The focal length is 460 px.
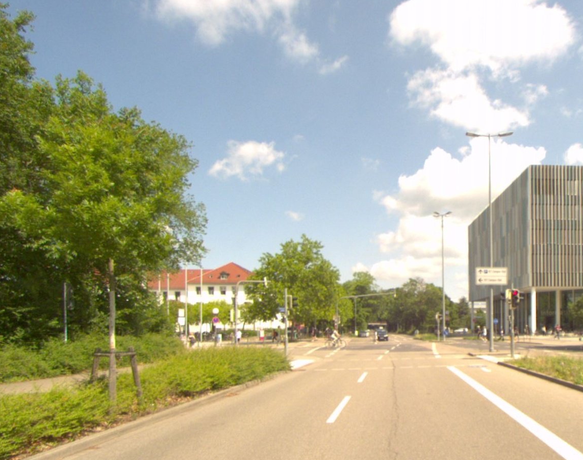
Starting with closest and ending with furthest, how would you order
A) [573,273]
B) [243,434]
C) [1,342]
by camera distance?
1. [243,434]
2. [1,342]
3. [573,273]

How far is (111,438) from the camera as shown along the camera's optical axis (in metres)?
7.29

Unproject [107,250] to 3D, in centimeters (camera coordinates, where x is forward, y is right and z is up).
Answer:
(889, -294, -45)

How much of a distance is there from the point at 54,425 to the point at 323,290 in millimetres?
46918

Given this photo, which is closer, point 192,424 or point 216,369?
point 192,424

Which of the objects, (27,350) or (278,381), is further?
(27,350)

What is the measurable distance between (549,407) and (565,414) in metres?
0.80

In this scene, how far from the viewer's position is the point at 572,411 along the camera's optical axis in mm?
7076

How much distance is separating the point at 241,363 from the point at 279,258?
4212 cm

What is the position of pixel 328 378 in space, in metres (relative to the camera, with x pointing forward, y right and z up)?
(15.44, 1.28, -5.01)

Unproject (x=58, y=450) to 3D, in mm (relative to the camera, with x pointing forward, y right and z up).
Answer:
(6605, -3028, -2969)

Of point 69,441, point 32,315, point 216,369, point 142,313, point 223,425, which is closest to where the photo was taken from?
point 69,441

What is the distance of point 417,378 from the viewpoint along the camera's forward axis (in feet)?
45.2

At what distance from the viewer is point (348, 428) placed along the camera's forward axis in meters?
7.29

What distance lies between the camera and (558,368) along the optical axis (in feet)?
42.4

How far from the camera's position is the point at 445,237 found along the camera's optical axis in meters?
50.5

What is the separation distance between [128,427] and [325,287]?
147 ft

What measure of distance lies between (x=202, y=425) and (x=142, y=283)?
1498 centimetres

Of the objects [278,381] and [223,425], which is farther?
[278,381]

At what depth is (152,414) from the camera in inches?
347

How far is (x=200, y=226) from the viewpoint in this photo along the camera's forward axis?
114ft

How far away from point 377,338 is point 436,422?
45421 mm

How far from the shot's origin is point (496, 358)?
20108 mm
